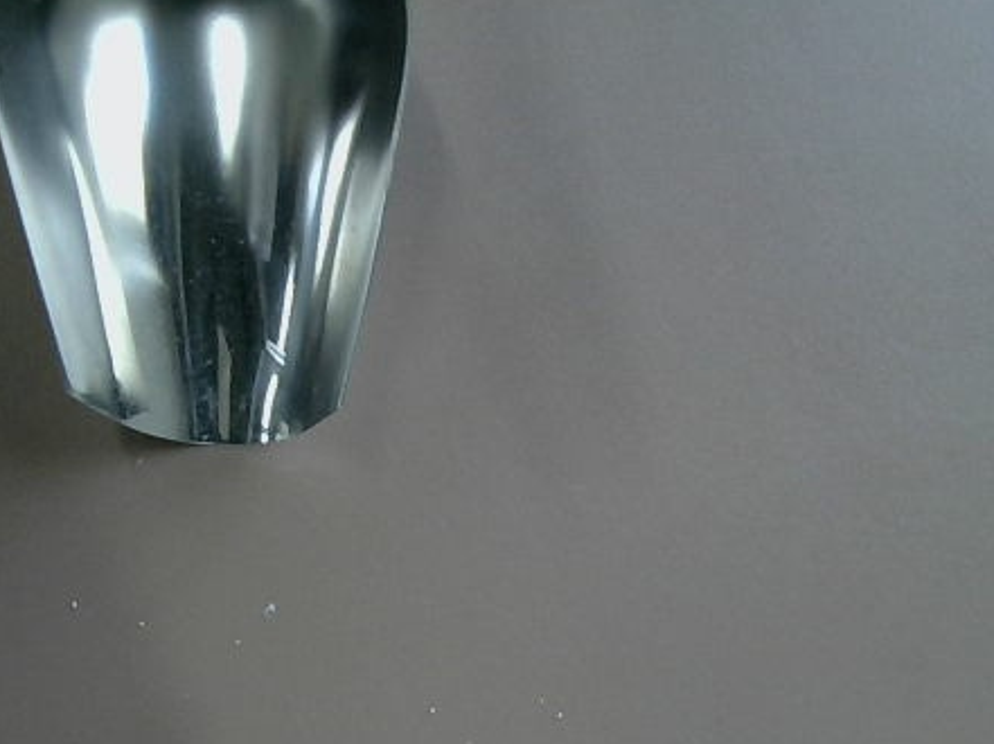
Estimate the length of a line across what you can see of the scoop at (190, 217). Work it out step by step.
Real span ≈ 8.4 cm
Opposite edges: (23, 217), (379, 217)
Span in pixels = 379 - 23 = 356 px
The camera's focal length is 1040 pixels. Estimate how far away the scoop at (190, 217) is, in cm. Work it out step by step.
Depth = focal length × real span / span in pixels = 1040 × 8.4 / 356 = 24.5 cm
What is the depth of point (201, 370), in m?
0.27
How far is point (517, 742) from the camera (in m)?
0.30
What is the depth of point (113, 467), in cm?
28.2
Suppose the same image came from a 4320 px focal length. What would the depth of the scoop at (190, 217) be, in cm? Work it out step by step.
Depth = focal length × real span / span in pixels = 4320 × 8.4 / 356 = 101.9 cm
